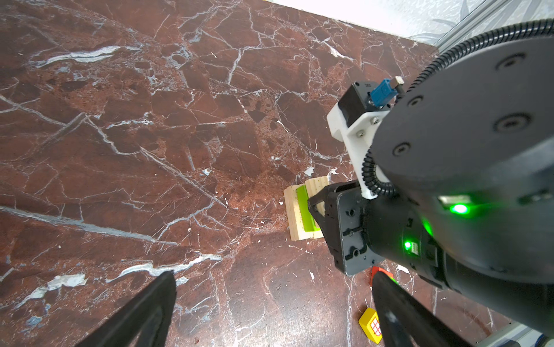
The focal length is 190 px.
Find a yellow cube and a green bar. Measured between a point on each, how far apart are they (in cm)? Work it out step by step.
Yellow cube: at (368, 322), depth ≈ 29.4 cm
Green bar: at (308, 223), depth ≈ 27.1 cm
Difference across the image ≈ 17.3 cm
Depth difference = 29.4 − 27.1 = 2.3 cm
Distance = √(difference across the image² + depth difference²) = √(17.3² + 2.3²) = 17.5 cm
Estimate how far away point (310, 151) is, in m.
0.362
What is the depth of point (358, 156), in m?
0.170
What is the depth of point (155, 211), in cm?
25.6
